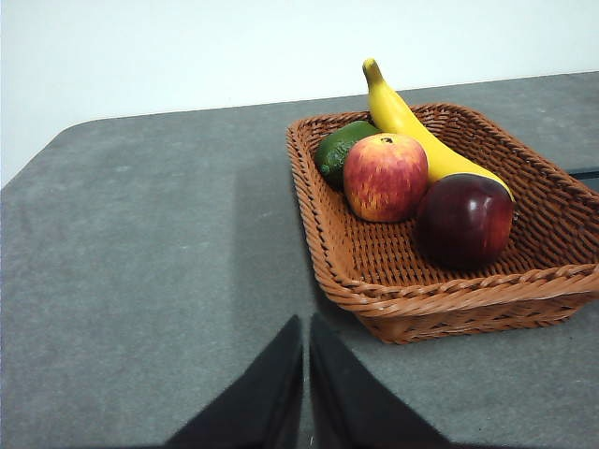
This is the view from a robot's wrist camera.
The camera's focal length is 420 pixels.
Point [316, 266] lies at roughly 24.2 cm from the camera.
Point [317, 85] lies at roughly 71.6 cm from the camera.
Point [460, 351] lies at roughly 26.0 cm from the camera.
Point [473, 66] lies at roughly 73.8 cm from the camera.
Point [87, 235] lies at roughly 39.6 cm from the camera.
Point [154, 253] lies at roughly 36.5 cm from the camera.
